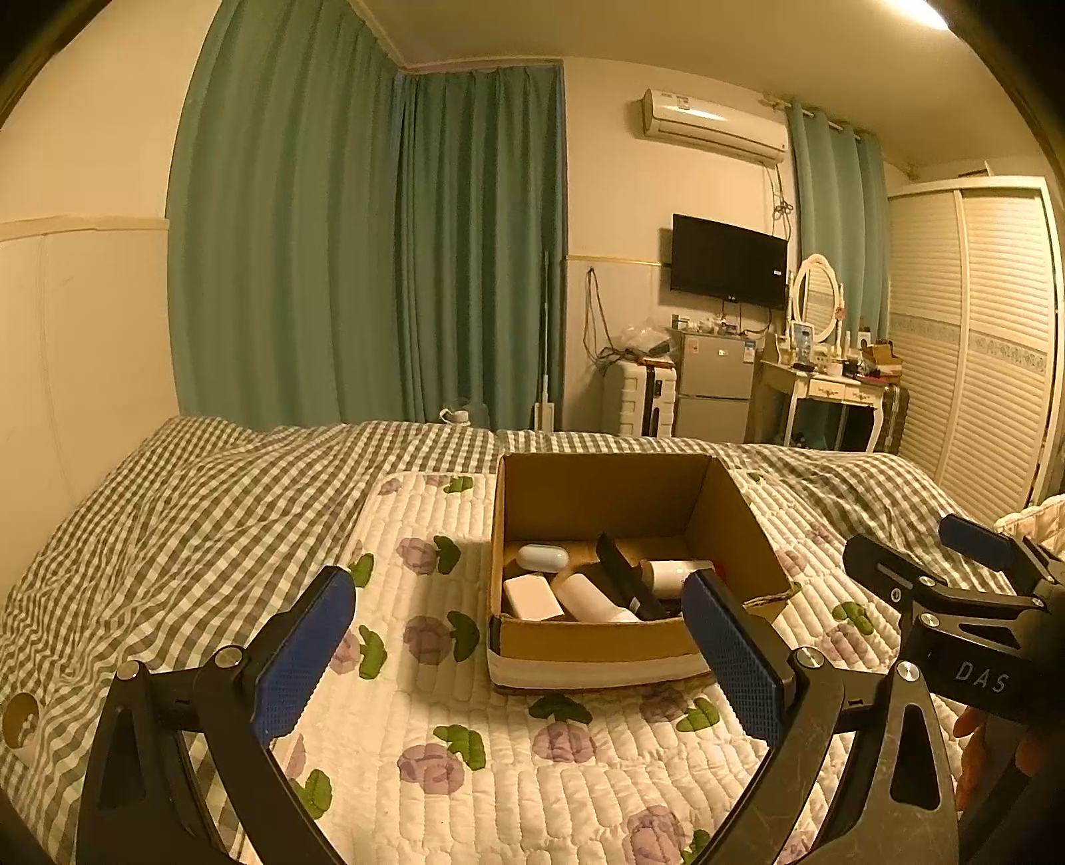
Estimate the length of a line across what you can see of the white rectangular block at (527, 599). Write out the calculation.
True size: about 3.9 cm
Edge pixels: (510, 606), (552, 590)
Apparent size = sqrt((552 - 510)^2 + (606 - 590)^2) = 45 px
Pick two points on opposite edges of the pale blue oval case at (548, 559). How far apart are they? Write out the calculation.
True size: about 4.9 cm
Edge pixels: (516, 556), (567, 561)
Apparent size = sqrt((567 - 516)^2 + (561 - 556)^2) = 51 px
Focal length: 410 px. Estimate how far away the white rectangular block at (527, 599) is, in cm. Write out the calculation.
Distance from the camera = focal length * true size / apparent size = 410 * 3.9 / 45 = 35.5 cm
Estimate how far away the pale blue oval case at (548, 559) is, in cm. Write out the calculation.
Distance from the camera = focal length * true size / apparent size = 410 * 4.9 / 51 = 39.4 cm
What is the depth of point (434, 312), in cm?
217.6
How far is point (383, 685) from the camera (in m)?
0.255
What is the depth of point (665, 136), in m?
1.665
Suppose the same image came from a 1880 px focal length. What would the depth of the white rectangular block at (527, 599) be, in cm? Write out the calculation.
Distance from the camera = focal length * true size / apparent size = 1880 * 3.9 / 45 = 162.9 cm
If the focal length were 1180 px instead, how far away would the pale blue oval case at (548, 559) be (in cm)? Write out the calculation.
Distance from the camera = focal length * true size / apparent size = 1180 * 4.9 / 51 = 113.4 cm
